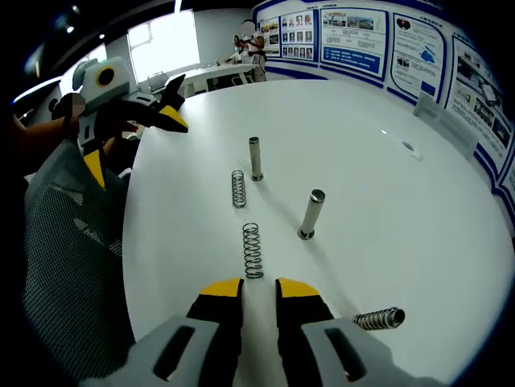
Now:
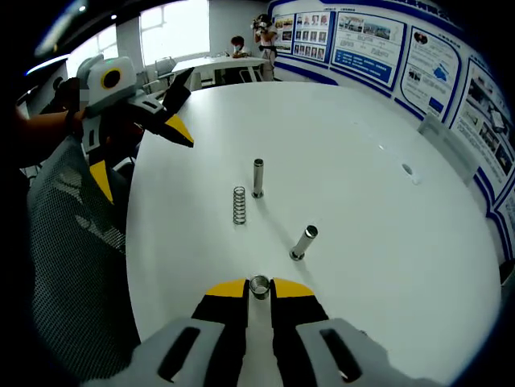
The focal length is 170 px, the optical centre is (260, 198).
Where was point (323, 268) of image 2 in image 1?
[336, 246]
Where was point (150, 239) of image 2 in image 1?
[148, 232]
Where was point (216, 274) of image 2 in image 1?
[217, 261]
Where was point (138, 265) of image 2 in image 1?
[134, 260]
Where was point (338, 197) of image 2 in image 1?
[341, 174]
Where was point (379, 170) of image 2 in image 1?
[379, 149]
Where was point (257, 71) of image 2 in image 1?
[249, 77]
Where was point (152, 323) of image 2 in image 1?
[149, 321]
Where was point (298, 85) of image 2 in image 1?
[289, 82]
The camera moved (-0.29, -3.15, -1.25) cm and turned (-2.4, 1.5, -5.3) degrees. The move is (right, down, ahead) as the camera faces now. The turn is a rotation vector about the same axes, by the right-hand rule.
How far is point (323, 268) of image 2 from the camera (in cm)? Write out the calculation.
Match in image 1: (336, 246)
Lens distortion: too large to triangulate
Depth by eye ≈ 17.2 cm
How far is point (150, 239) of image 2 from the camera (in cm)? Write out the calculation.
Match in image 1: (148, 232)
Lens distortion: too large to triangulate
Depth by eye ≈ 18.3 cm
